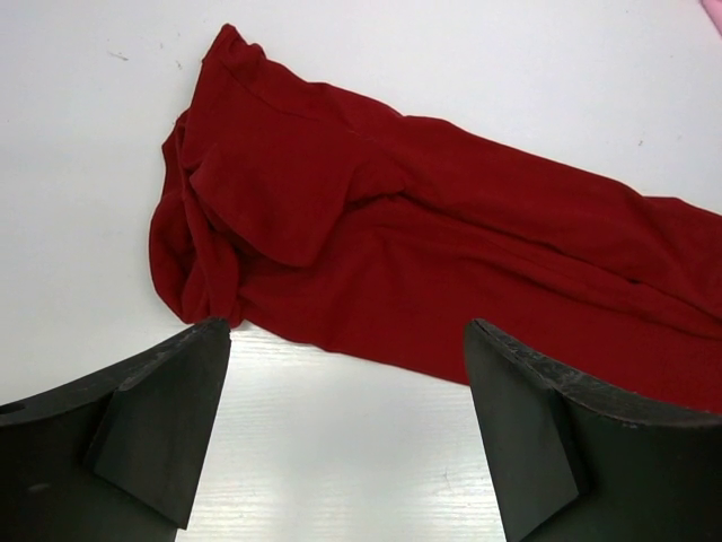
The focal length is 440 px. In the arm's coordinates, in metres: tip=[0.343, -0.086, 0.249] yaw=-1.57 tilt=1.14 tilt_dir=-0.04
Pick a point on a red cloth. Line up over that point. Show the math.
Red cloth: pixel (354, 226)
Going straight down, the gripper lands at: (332, 363)
Offset right in the image: about 0.017 m
Offset up in the image: about 0.119 m
Image right, in the arm's axes = (cos(yaw), sin(yaw)) = (cos(-1.57), sin(-1.57)) = (0.001, -1.000)
Image up, in the arm's axes = (-sin(yaw), cos(yaw)) = (1.000, 0.001)
Move = offset right * image right + offset up * image up = 0.017 * (0.001, -1.000) + 0.119 * (1.000, 0.001) = (0.119, -0.017) m
New position = tip + move = (0.343, -0.086) + (0.119, -0.017) = (0.462, -0.103) m
Length of the move = sqrt(0.119^2 + (-0.017)^2) = 0.120 m
Already lined up (within 0.02 m)? 0.120 >= 0.02, so no
